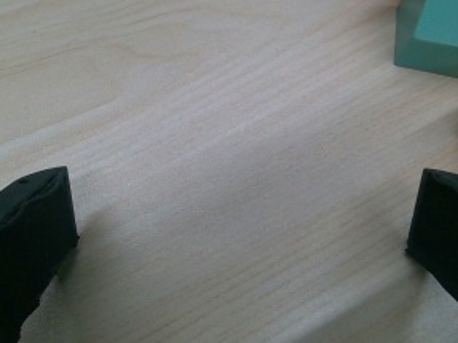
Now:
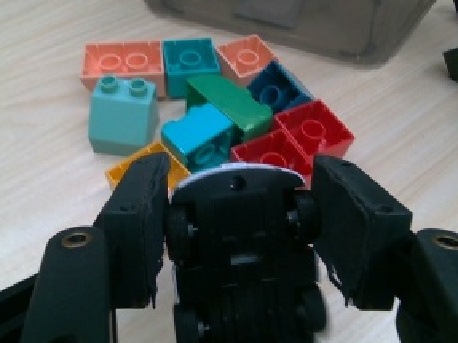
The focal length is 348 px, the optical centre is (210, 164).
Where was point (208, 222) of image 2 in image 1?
moved
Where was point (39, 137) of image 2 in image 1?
[301, 37]
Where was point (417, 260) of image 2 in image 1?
on the gripper
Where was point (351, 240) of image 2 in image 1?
on the gripper
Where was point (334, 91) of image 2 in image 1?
out of view
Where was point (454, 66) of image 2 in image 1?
out of view
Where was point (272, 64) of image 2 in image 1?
out of view
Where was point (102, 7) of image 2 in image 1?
out of view
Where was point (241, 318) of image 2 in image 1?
moved
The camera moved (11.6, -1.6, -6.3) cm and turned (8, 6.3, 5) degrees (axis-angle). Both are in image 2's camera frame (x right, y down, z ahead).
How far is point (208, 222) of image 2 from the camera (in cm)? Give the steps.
Same point in image 1: it moved, so can't triangulate
Estimated depth ≈ 9.3 cm
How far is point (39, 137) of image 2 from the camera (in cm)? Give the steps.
Same point in image 1: (301, 37)
Lens distortion: small
Corrected for the turn = (301, 37) rotated by (-8, -6.3, -5) degrees = (250, 86)
Disparity in x = 250 − 39 = 211 px
Pixels from centre = 250 − 210 = 40 px
Depth = (focal length × move right − pixels from centre × move ahead) / disparity = (348 × 11.6 − 40 × (-6.3)) / 211 = (4036.8 − (-252)) / 211 = 4288.8 / 211 = 20.3 cm
